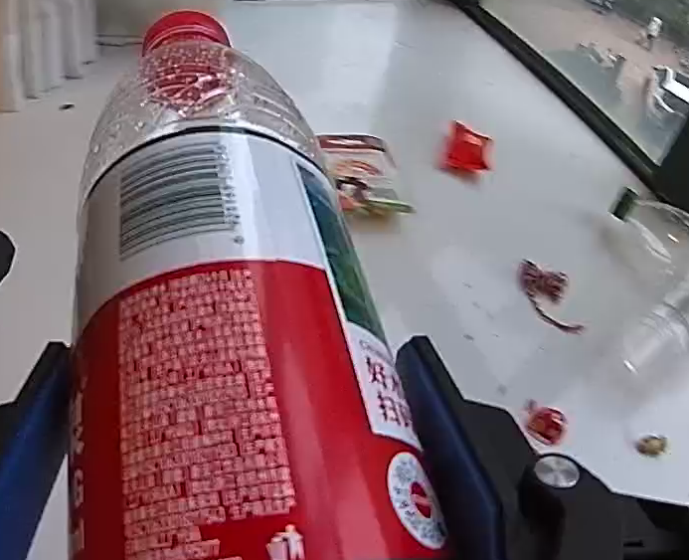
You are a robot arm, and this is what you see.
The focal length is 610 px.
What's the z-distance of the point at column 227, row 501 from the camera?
2.8in
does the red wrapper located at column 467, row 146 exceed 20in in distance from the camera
Yes
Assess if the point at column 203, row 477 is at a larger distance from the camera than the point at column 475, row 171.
No
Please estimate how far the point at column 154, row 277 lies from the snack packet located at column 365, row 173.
18.1in
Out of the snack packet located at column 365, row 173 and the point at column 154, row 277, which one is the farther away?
The snack packet located at column 365, row 173
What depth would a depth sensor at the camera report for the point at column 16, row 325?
14.8in
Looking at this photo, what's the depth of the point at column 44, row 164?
18.8in
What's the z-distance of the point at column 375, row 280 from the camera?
19.0in
